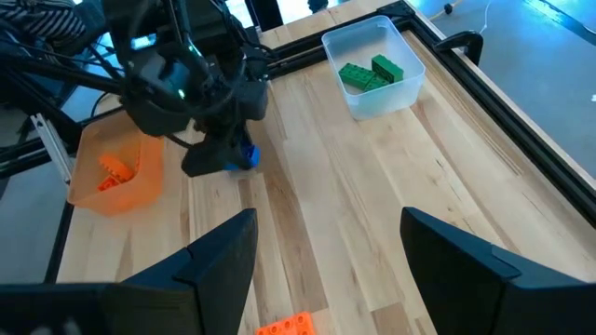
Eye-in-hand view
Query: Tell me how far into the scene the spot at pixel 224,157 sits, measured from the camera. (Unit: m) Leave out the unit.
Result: 0.378
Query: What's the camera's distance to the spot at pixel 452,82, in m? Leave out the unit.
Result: 0.519
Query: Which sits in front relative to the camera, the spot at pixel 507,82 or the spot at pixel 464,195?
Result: spot at pixel 464,195
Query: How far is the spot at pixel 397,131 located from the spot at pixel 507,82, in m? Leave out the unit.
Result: 1.555
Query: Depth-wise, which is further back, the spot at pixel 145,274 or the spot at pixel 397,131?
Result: spot at pixel 397,131
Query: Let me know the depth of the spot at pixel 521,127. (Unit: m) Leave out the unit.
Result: 0.433
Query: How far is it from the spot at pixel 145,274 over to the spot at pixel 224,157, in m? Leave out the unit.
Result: 0.323
